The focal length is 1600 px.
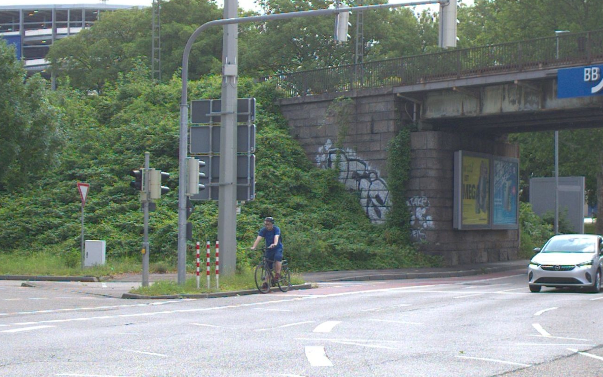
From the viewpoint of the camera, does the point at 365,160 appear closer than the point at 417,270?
No

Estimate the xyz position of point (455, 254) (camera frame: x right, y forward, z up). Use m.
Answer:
(5.53, 57.32, -2.35)

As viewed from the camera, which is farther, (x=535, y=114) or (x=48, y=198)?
(x=48, y=198)

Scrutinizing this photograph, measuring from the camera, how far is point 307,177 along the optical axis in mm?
61339

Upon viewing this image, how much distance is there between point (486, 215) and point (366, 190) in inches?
180

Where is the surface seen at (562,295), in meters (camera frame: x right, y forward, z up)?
(6.48, 39.75, -2.65)

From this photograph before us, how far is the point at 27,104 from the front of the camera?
57.4m

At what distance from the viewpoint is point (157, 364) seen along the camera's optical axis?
22.4 metres

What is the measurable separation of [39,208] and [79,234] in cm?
201

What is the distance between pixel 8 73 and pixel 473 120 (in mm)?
16514

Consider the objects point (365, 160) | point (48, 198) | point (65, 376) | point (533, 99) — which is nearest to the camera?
point (65, 376)

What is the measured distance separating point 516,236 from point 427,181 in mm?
7692

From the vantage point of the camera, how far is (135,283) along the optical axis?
172 ft

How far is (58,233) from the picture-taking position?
60788 mm

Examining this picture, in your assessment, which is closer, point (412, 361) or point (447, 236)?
point (412, 361)

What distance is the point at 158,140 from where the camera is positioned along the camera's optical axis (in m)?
64.4

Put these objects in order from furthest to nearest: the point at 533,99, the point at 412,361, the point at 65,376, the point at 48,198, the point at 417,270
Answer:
the point at 48,198 > the point at 417,270 > the point at 533,99 > the point at 412,361 > the point at 65,376

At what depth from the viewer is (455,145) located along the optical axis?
62.1m

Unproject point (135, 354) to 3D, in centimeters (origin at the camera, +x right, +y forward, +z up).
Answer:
(-255, 2447, -254)

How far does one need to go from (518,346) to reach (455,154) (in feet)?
103

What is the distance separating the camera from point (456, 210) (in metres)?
57.2

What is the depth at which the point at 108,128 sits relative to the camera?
67.4 m

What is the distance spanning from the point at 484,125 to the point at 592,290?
54.0 feet
